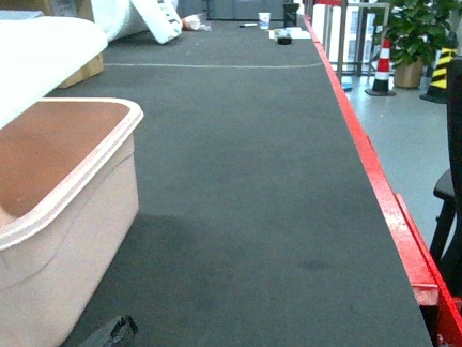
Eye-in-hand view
the tub at pixel <24, 255> depth estimate - 0.293 m
the tub at pixel <24, 255> left or right of hand - left
